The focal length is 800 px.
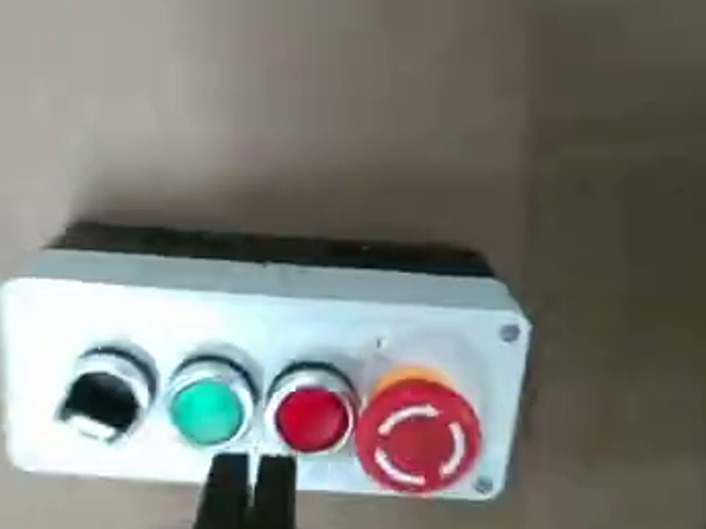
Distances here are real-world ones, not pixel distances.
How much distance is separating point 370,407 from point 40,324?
109mm

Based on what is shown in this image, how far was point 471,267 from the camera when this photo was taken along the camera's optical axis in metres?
0.31

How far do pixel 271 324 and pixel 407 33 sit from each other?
0.394ft

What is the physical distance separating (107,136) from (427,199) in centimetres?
12.6

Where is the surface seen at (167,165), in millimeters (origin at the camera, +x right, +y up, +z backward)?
(-72, 39, -302)

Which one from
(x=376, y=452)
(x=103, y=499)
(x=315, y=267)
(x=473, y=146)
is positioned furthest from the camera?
(x=103, y=499)

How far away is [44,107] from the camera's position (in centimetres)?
29.2

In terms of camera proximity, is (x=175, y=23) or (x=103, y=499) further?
(x=103, y=499)

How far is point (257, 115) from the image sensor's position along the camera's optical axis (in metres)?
0.30

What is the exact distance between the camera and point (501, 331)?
0.853 ft

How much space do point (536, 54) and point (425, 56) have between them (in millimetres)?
41

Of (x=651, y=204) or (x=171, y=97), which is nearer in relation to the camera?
(x=171, y=97)

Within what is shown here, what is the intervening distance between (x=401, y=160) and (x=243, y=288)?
8.8 centimetres

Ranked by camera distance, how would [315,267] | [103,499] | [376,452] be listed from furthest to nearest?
[103,499], [315,267], [376,452]

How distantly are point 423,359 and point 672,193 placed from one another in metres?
0.13

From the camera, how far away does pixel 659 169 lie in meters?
0.32

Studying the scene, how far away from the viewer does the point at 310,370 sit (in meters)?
0.25

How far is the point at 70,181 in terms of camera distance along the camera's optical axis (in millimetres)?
302

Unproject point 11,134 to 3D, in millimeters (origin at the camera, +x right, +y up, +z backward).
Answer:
(-131, 50, -295)

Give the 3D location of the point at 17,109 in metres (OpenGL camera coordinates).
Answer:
(-0.127, 0.059, -0.292)

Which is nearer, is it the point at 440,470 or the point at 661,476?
the point at 440,470

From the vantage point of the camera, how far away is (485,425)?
0.27 m

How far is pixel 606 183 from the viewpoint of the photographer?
1.036ft
